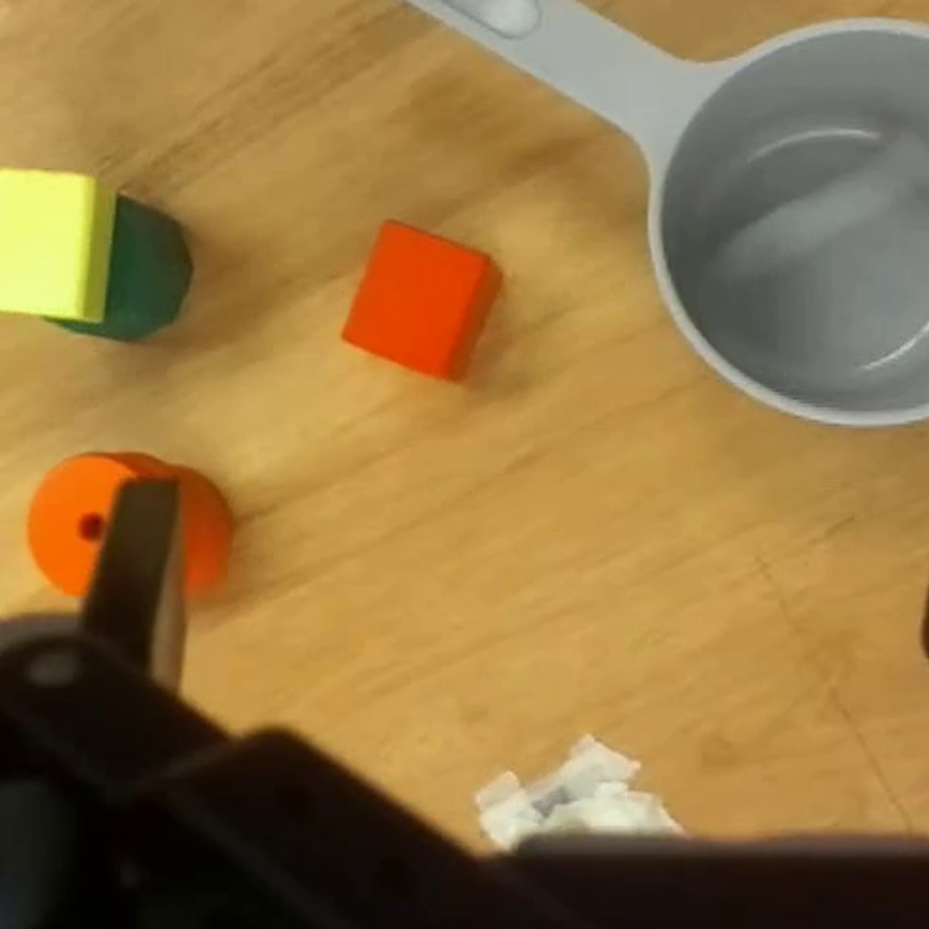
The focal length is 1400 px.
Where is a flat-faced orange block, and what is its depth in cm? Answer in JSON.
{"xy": [429, 283], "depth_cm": 34.1}
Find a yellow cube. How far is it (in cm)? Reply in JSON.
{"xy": [46, 207], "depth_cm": 33.1}
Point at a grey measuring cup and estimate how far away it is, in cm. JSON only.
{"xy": [863, 163], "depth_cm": 34.8}
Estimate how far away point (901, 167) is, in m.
0.346
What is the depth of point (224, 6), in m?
0.393
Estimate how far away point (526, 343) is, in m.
0.368
